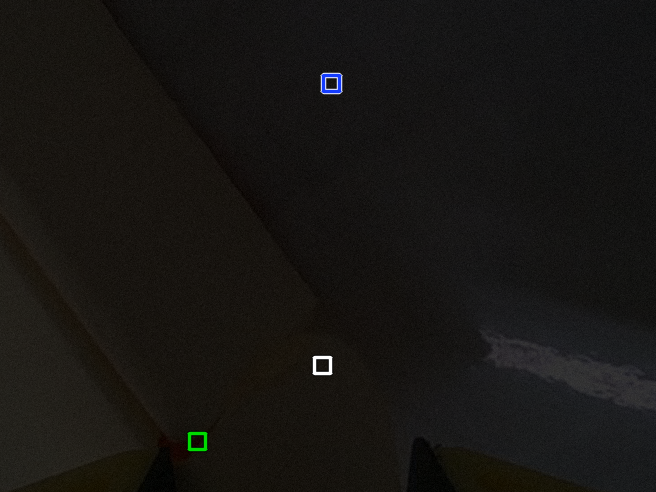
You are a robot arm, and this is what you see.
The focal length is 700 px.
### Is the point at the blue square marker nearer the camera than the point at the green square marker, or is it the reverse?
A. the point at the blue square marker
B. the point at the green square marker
B

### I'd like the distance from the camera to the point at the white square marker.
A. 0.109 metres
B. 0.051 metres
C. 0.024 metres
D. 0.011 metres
A

